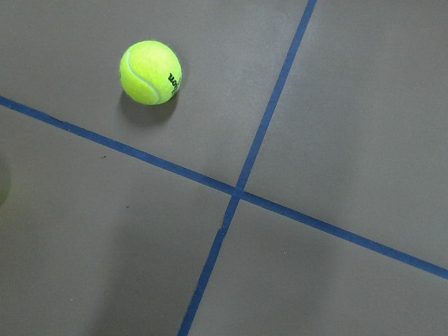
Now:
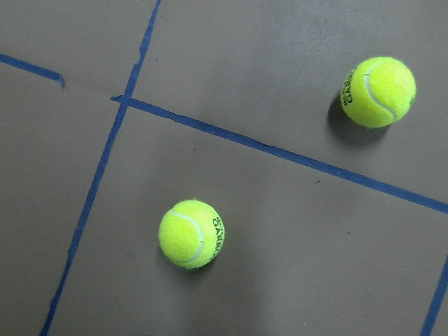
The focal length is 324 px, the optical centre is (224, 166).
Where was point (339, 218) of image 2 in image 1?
[120, 191]
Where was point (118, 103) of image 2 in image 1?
out of view
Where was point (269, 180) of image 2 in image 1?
[58, 154]
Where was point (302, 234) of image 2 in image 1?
[82, 207]
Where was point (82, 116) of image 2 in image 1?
out of view
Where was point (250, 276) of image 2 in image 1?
[26, 248]
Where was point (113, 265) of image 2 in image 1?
out of view
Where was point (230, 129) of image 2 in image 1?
[28, 105]
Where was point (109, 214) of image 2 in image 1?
out of view
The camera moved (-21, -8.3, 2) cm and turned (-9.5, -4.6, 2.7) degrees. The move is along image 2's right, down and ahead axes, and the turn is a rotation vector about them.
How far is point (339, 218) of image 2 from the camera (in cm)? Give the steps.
In image 1: (120, 191)
Lens distortion: small
Without the rotation = (120, 191) rotated by (9.5, 4.6, -2.7) degrees = (148, 141)
Disparity in x = 148 - 339 = -191 px
Pixels from centre = 148 - 224 = -76 px
Depth = (focal length * move right - pixels from centre * move ahead) / disparity = (324 * (-21) - (-76) * 2) / (-191) = (-6804 - (-152)) / (-191) = -6652 / (-191) = 34.8 cm
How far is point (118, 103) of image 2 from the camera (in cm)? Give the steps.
In image 1: out of view, so can't triangulate
Estimated depth ~ 36.7 cm
